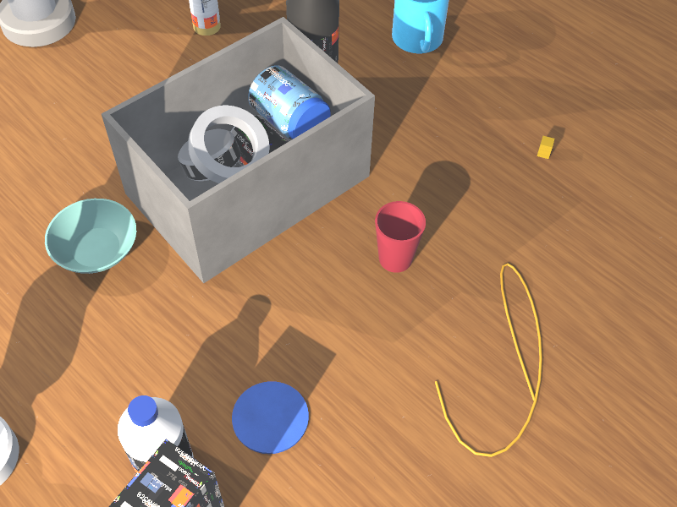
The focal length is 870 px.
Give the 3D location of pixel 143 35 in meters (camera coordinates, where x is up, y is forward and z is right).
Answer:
(0.368, 1.465, -0.328)

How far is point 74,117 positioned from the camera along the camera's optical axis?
135.8cm

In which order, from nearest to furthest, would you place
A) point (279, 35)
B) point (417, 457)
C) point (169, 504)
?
point (169, 504) → point (417, 457) → point (279, 35)

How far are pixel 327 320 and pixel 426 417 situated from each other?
0.608ft

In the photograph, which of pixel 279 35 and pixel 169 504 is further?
pixel 279 35

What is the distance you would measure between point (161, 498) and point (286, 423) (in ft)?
0.81

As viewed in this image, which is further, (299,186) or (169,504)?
(299,186)

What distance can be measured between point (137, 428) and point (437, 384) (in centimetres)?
38.6

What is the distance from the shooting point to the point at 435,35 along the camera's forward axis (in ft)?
4.69

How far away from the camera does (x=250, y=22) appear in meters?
1.49

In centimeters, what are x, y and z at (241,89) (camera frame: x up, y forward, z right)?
(24.2, 127.9, -14.2)

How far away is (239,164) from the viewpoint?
4.289ft

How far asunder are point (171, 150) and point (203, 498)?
1.848ft

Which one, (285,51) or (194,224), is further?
(285,51)

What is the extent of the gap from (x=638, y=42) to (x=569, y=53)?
4.89 inches

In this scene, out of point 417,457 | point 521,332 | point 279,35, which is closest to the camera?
point 417,457

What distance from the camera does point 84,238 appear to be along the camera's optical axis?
1.23 meters

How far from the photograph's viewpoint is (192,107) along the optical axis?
1.23 m

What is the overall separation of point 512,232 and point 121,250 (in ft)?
1.81

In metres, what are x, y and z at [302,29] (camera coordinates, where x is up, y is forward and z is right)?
(0.319, 1.235, -0.051)

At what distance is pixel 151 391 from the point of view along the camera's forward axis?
1101 millimetres

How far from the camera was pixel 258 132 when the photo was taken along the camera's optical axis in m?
1.21

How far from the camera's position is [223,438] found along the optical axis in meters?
1.07
